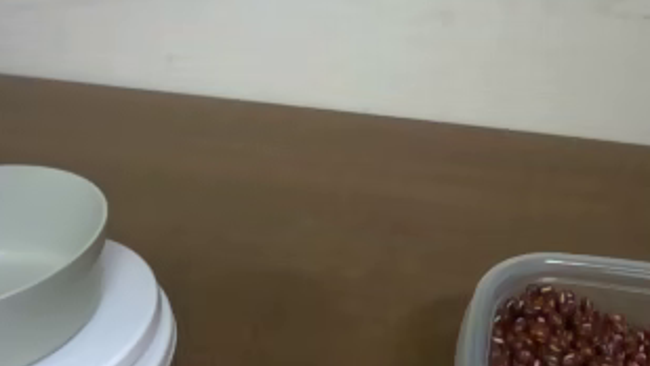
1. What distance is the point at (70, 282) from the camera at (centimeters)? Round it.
30cm.
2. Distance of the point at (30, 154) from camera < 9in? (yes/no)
No.
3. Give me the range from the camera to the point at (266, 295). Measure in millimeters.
404mm.
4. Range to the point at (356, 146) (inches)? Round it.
23in.
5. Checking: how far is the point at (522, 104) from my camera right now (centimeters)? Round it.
60cm.
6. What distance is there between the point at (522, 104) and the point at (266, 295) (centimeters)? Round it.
32cm.
